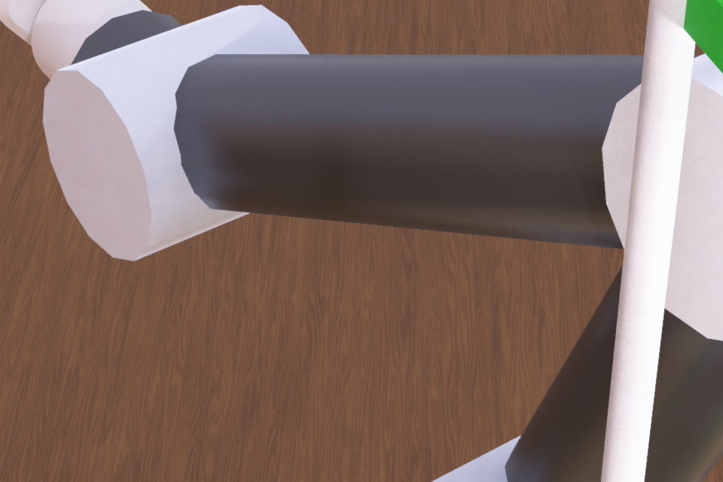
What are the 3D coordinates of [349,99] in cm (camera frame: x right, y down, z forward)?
(-0.5, -6.5, 96.7)

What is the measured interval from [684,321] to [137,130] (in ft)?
1.148

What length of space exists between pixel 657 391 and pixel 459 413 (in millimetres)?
1615

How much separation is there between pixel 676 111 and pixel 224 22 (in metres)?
0.683

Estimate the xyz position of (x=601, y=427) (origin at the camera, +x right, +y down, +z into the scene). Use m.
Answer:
(0.104, 0.080, 0.916)

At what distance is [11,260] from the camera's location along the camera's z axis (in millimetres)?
2727

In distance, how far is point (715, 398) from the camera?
34.36 inches

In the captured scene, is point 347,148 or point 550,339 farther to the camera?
point 550,339

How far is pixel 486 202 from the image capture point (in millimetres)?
904

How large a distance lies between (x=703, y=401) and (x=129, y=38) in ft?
1.350

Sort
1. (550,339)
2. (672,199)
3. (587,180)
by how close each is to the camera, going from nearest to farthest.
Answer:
(672,199)
(587,180)
(550,339)

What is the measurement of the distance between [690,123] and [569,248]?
1997 mm

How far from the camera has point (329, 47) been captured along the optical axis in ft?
10.423

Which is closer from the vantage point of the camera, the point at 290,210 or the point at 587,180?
the point at 587,180

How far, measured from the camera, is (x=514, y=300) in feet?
8.757

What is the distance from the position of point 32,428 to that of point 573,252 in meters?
0.749

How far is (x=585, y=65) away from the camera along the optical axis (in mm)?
877

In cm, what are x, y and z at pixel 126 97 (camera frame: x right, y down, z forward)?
(-11.8, -7.2, 106.5)

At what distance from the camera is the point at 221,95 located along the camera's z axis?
1044 millimetres

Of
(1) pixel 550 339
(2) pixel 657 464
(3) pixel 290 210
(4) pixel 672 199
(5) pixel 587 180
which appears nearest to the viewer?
(4) pixel 672 199

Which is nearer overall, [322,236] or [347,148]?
[347,148]

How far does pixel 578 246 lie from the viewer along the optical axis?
2.765 metres

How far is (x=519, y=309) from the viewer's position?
8.707 ft
